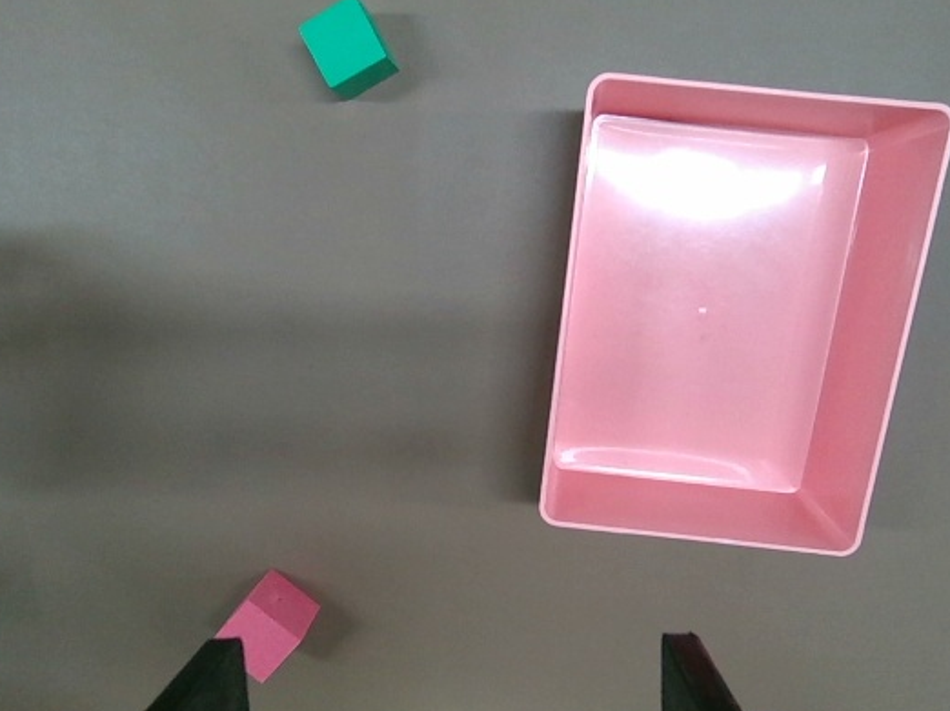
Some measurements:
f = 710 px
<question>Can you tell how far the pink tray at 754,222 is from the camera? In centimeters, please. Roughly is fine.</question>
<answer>57 centimeters</answer>
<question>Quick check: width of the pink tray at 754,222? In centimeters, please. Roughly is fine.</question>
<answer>25 centimeters</answer>
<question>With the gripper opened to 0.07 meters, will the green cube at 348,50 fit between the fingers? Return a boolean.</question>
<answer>True</answer>
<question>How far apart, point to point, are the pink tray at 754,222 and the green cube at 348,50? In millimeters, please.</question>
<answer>341 millimeters</answer>
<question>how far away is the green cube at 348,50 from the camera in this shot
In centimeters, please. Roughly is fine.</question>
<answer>51 centimeters</answer>
